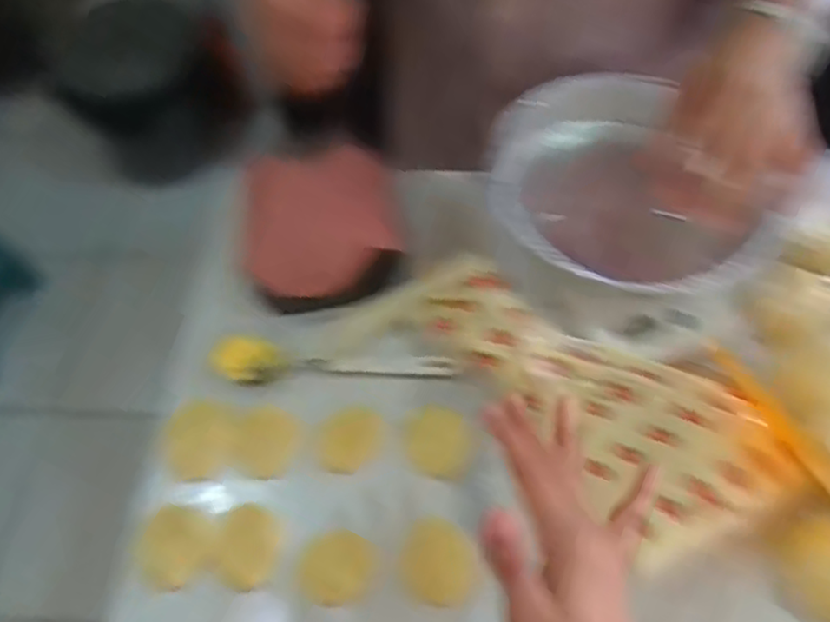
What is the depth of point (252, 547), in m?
0.50
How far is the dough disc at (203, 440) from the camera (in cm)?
53.3
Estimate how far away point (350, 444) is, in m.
0.52
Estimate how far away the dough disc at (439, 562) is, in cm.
48.6
